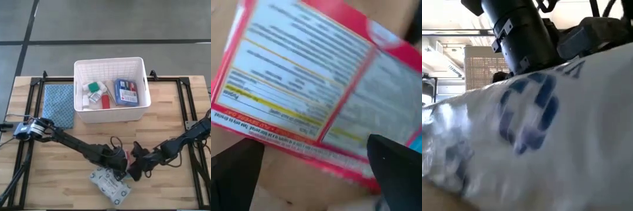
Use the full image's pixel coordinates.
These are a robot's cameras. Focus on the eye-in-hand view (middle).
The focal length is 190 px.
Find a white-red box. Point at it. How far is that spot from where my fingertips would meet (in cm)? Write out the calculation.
Where the fingertips would meet: pixel (315, 140), depth ~ 11.0 cm
White-red box: pixel (331, 88), depth ~ 9.1 cm
Forward = object depth - fingertip depth = 9.1 - 11.0 = -1.9 cm
Right of the fingertips ~ 0.6 cm
Down from the fingertips ~ -2.8 cm
Distance = sqrt(forward**2 + right**2 + down**2) = sqrt((-1.9)**2 + 0.6**2 + (-2.8)**2) = 3.4 cm
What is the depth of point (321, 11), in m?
0.076
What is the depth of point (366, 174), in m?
0.114
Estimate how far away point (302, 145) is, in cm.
10.1
